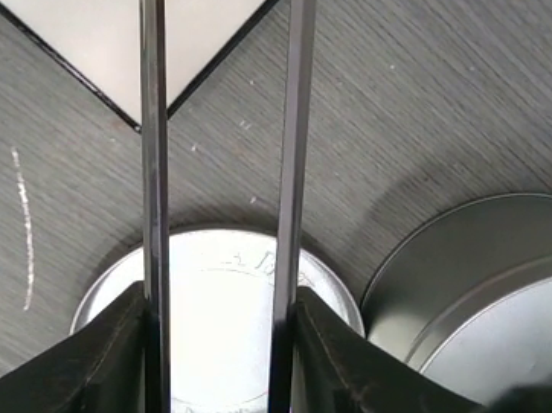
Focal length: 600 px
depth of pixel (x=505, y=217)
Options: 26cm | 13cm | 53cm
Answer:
26cm
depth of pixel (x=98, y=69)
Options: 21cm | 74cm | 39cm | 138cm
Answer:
21cm
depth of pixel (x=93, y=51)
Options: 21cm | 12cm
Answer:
21cm
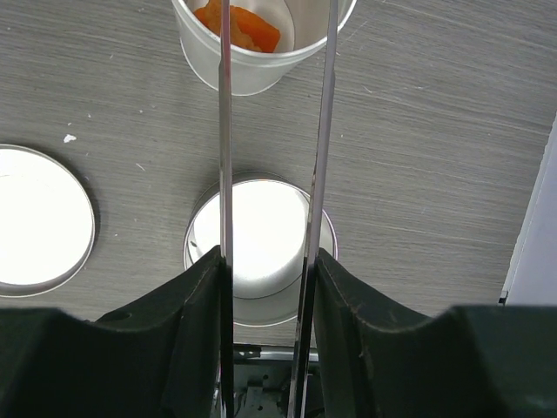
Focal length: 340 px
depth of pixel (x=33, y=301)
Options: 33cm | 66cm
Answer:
33cm
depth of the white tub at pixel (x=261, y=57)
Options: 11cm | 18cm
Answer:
18cm
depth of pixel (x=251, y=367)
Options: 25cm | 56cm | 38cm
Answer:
38cm
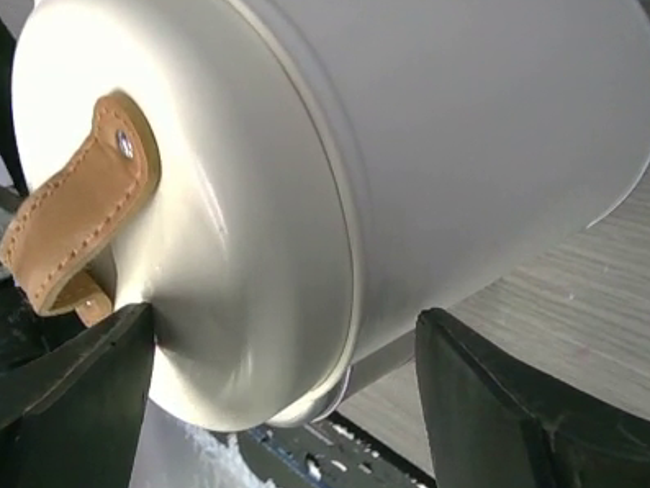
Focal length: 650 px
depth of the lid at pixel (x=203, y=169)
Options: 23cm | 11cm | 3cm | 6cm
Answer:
11cm
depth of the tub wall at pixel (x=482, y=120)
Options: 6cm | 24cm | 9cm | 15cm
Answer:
15cm
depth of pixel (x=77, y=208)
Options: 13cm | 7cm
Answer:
13cm
